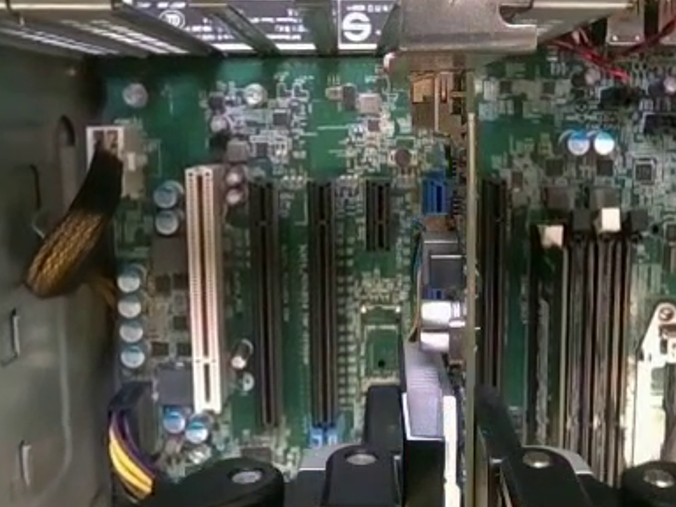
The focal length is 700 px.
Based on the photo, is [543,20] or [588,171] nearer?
[543,20]

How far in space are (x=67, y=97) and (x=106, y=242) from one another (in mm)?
53

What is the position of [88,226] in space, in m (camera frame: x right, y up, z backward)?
(-0.065, 0.007, -0.186)

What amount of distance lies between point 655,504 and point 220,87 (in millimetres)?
195

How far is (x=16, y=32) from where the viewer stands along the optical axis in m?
0.159

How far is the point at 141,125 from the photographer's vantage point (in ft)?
0.805

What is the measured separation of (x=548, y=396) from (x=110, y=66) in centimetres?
19.9

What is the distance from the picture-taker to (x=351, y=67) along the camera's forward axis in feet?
0.791

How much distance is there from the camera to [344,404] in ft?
0.866

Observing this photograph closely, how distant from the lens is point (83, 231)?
0.608 ft

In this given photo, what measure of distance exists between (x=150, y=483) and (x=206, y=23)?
0.144m

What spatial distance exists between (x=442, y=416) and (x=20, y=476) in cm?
13.6

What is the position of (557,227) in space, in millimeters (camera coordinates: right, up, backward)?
(74, 9, -230)

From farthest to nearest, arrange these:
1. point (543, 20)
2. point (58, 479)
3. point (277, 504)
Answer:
point (58, 479)
point (543, 20)
point (277, 504)

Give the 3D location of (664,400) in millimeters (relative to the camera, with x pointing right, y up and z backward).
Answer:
(124, -56, -260)

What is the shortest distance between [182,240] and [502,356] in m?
0.124

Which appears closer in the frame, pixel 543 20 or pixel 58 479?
pixel 543 20

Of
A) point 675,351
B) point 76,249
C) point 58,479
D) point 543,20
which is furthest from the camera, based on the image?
point 675,351

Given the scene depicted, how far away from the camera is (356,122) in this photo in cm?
24.5

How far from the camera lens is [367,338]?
0.850 ft

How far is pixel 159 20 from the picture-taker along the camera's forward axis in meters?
0.159

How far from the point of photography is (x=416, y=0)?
0.119 m

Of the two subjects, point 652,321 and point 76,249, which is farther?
point 652,321
